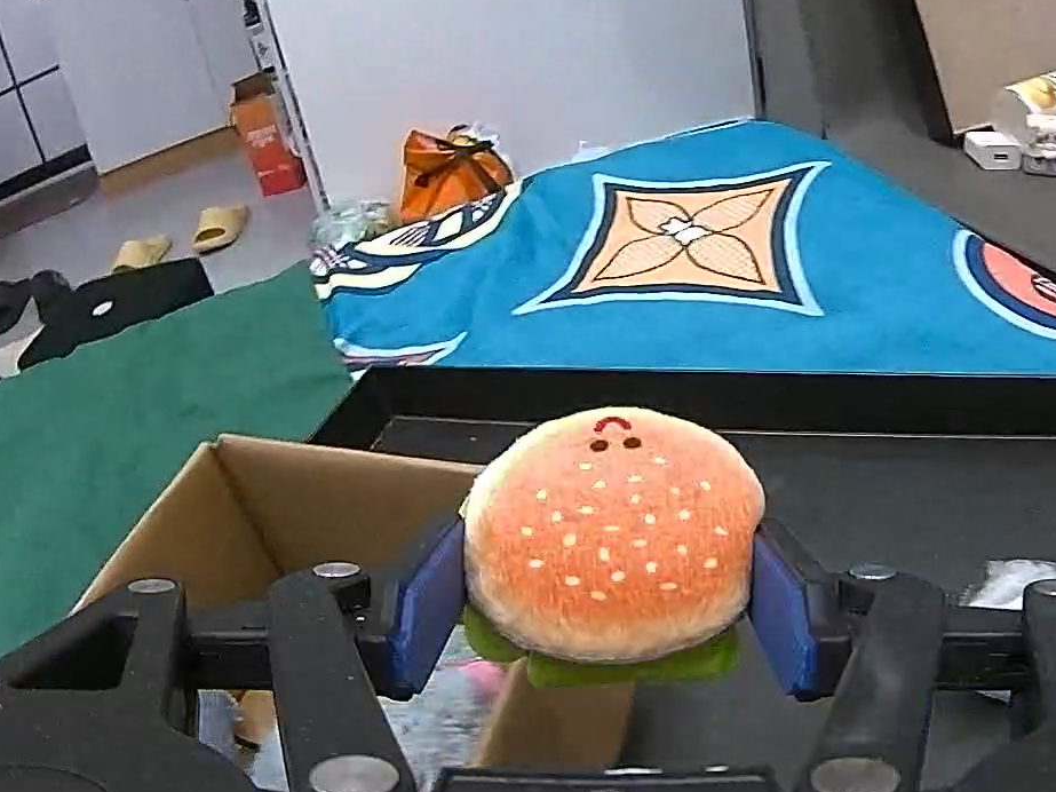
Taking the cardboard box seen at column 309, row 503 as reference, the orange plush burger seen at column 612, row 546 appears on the right side in the photo.
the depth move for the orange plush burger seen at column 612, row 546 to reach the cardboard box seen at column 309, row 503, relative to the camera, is farther
